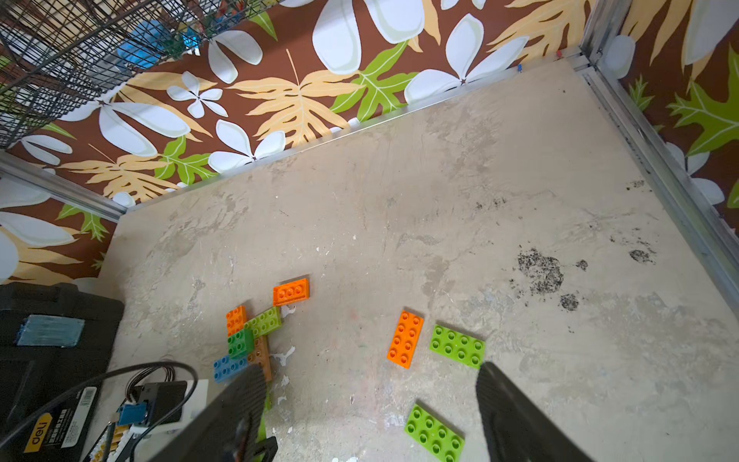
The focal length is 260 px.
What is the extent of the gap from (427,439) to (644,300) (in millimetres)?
289

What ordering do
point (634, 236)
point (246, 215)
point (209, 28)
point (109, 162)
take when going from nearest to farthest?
point (209, 28) < point (634, 236) < point (246, 215) < point (109, 162)

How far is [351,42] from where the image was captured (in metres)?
0.44

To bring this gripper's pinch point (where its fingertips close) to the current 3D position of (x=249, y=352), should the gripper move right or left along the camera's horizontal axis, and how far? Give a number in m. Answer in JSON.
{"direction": "left", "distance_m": 0.186}

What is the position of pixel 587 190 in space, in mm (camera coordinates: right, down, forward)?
(303, -50, 358)

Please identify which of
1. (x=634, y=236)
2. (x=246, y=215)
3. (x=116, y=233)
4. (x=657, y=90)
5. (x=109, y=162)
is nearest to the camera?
(x=634, y=236)

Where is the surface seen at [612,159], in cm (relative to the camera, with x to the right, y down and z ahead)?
(34.2, -9.2, 36.3)

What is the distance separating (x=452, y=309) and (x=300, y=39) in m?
0.46

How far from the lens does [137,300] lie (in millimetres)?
573

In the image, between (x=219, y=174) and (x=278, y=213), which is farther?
(x=219, y=174)

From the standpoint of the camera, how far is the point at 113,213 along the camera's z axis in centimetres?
74.0

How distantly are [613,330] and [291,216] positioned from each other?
501 mm

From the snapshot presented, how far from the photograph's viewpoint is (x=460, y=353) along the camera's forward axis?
325 mm

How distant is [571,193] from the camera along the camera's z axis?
36.4 centimetres

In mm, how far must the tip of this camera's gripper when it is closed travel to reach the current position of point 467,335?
287

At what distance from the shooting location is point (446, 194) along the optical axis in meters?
0.42

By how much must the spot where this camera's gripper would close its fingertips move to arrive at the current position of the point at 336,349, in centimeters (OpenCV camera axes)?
(-4.8, 11.6, 29.2)

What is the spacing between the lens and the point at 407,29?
0.43 m

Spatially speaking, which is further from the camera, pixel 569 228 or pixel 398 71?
pixel 398 71

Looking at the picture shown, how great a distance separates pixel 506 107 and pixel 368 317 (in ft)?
1.33

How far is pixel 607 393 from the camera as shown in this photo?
276 millimetres

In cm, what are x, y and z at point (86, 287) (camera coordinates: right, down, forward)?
(-70.6, 13.4, 65.0)

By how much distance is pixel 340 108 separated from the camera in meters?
0.55

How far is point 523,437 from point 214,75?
1.972 feet

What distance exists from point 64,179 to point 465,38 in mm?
968

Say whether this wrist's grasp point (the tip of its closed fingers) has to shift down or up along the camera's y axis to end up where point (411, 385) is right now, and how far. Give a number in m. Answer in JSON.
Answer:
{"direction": "down", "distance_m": 0.138}
